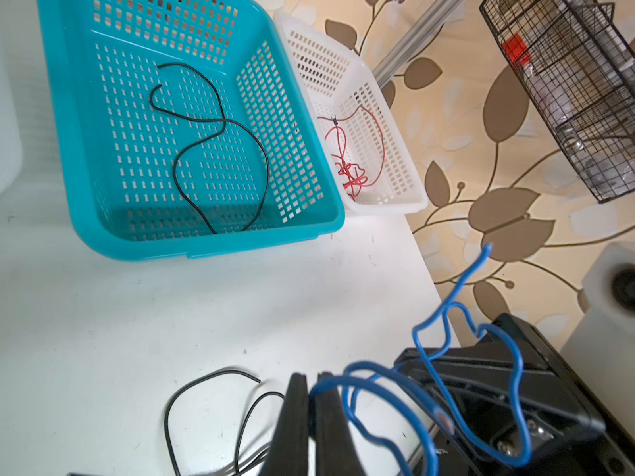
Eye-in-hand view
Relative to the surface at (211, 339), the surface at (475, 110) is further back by 324 mm.
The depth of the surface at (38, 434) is 185 mm.
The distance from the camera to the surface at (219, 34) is 391 mm.
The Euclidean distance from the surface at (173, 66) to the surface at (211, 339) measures 360 mm.
